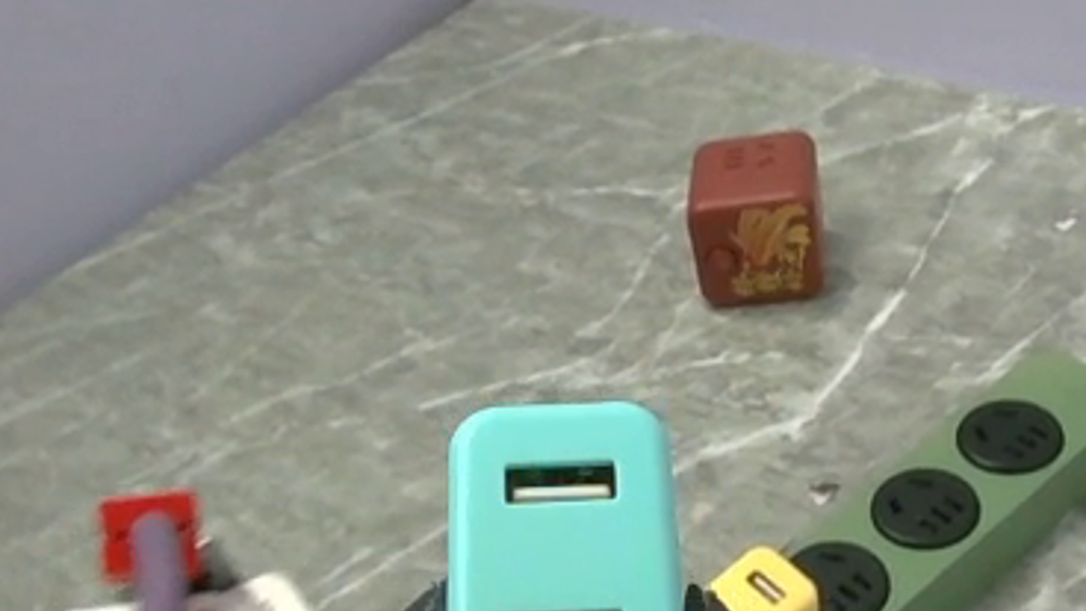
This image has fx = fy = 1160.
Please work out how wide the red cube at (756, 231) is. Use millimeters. 57 millimetres
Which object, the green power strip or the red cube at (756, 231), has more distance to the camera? The red cube
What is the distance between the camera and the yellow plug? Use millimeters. 341 millimetres
